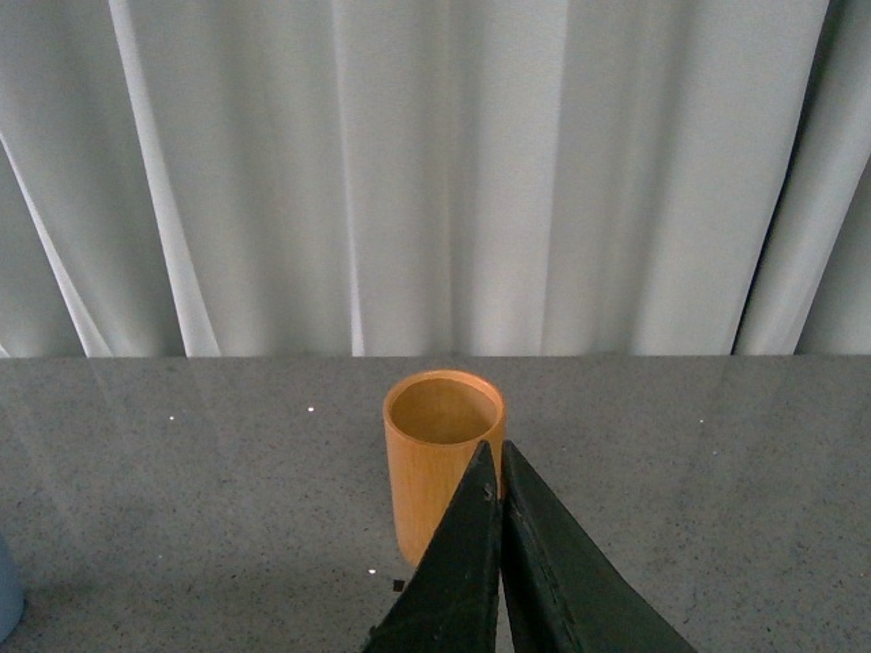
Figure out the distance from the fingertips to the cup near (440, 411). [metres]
Looks like 0.310 metres.
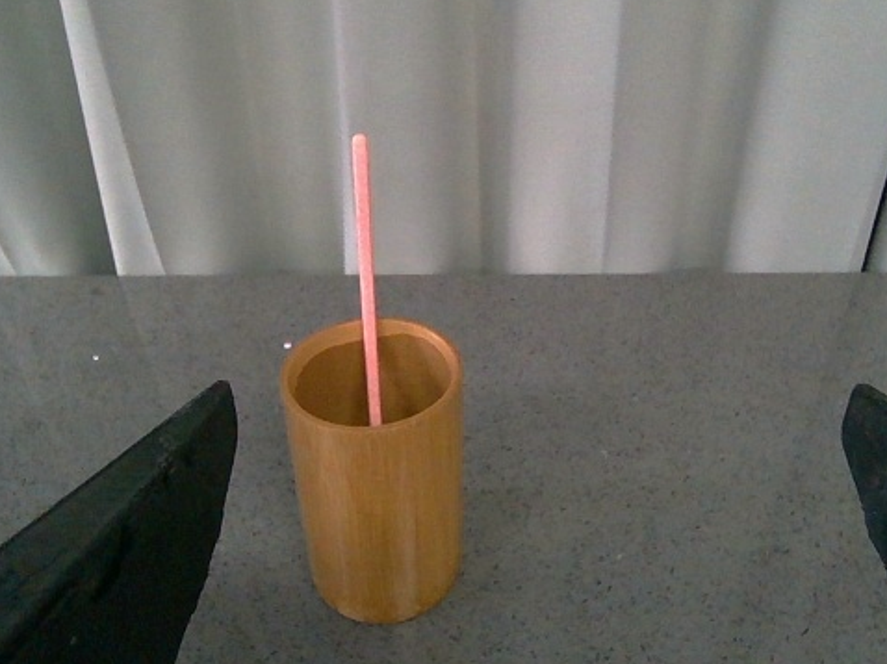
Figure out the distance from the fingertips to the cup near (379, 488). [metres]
Looks like 0.242 metres.
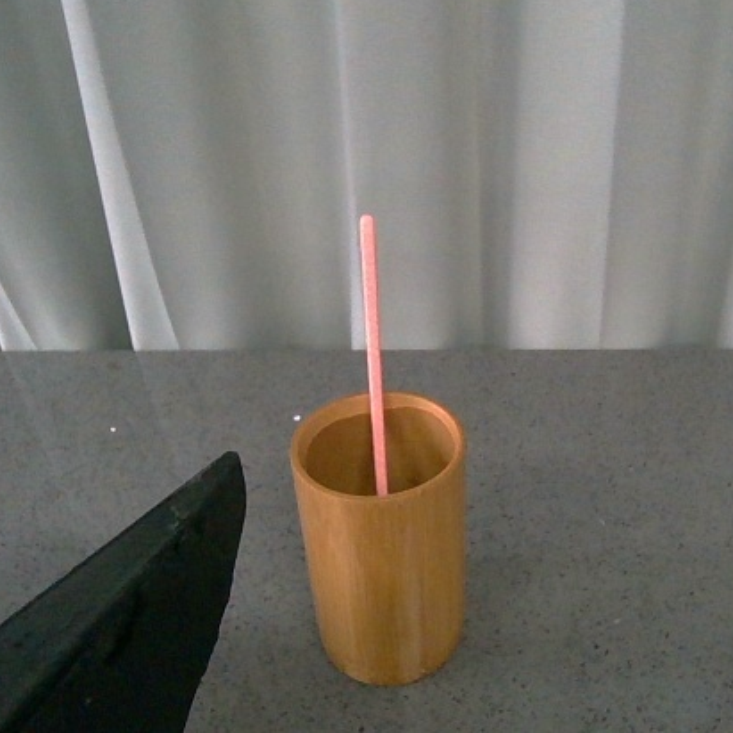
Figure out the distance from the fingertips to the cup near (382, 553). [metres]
Looks like 0.241 metres.
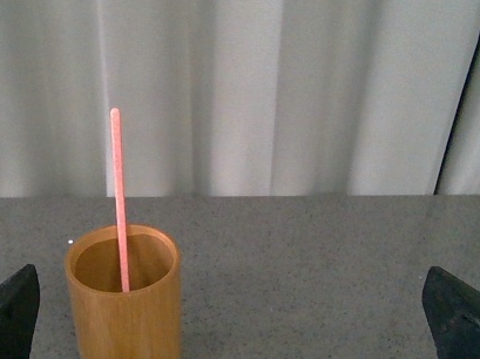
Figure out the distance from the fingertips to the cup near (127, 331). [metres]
Looks like 0.242 metres.
